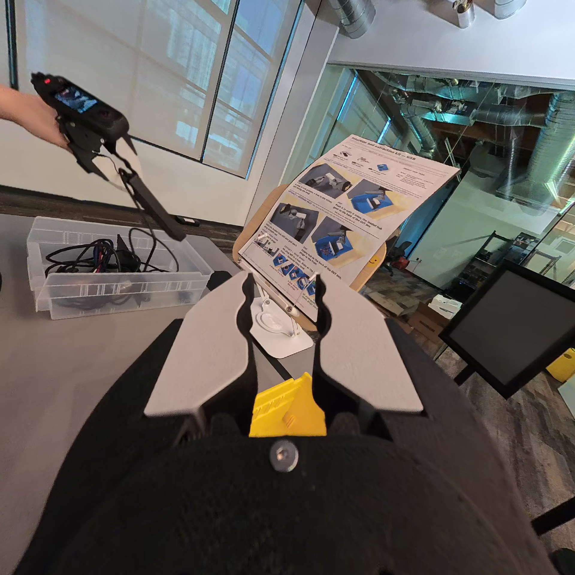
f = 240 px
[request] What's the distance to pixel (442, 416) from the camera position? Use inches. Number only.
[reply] 2.4
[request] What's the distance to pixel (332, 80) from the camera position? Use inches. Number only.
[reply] 123.4
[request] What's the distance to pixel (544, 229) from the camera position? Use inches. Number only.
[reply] 193.4
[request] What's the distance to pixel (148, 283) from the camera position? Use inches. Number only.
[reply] 18.8
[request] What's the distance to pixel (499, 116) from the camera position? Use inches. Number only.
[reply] 125.6
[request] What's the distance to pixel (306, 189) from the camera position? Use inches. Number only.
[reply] 22.3
